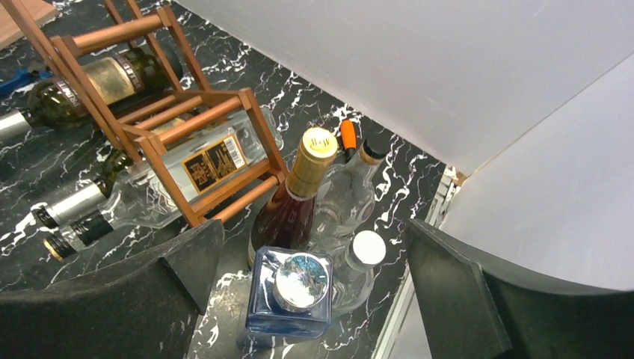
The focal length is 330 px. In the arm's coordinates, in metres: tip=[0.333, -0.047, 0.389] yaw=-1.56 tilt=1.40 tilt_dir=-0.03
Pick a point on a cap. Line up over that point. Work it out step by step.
Cap: pixel (302, 278)
Spot straight below the gripper: (287, 263)
Gap right in the picture ≈ 0.010 m
Gap up in the picture ≈ -0.009 m
Picture right, in the arm's axes = (cos(yaw), sin(yaw)) = (cos(-1.56), sin(-1.56)) = (0.011, -1.000)
Picture up, in the arm's axes = (-sin(yaw), cos(yaw)) = (1.000, 0.011)
Move = gap right × picture right + gap up × picture up = 0.010 × (0.011, -1.000) + (-0.009) × (1.000, 0.011) = (-0.009, -0.010) m
Goal = tip + move = (0.333, -0.047) + (-0.009, -0.010) = (0.324, -0.057) m
Distance to move = √((-0.009)² + (-0.010)²) = 0.013 m
Lined up before moving (within 0.02 m)? 0.013 < 0.02, so yes
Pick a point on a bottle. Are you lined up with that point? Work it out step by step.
Bottle: pixel (282, 224)
Spot straight below the gripper: (287, 263)
Gap right in the picture ≈ 0.011 m
Gap up in the picture ≈ 0.069 m
Picture right, in the arm's axes = (cos(yaw), sin(yaw)) = (cos(-1.56), sin(-1.56)) = (0.011, -1.000)
Picture up, in the arm's axes = (-sin(yaw), cos(yaw)) = (1.000, 0.011)
Move = gap right × picture right + gap up × picture up = 0.011 × (0.011, -1.000) + 0.069 × (1.000, 0.011) = (0.069, -0.010) m
Goal = tip + move = (0.333, -0.047) + (0.069, -0.010) = (0.402, -0.057) m
Distance to move = √(0.069² + (-0.010)²) = 0.070 m
Lined up (within 0.02 m)? 0.070 ≥ 0.02, so no
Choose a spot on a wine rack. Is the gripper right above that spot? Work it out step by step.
Wine rack: pixel (60, 48)
Spot straight below the gripper: (287, 263)
Gap right in the picture ≈ -0.231 m
Gap up in the picture ≈ 0.227 m
Picture right, in the arm's axes = (cos(yaw), sin(yaw)) = (cos(-1.56), sin(-1.56)) = (0.011, -1.000)
Picture up, in the arm's axes = (-sin(yaw), cos(yaw)) = (1.000, 0.011)
Move = gap right × picture right + gap up × picture up = -0.231 × (0.011, -1.000) + 0.227 × (1.000, 0.011) = (0.224, 0.233) m
Goal = tip + move = (0.333, -0.047) + (0.224, 0.233) = (0.557, 0.186) m
Distance to move = √(0.224² + 0.233²) = 0.323 m
Lined up (within 0.02 m)? 0.323 ≥ 0.02, so no
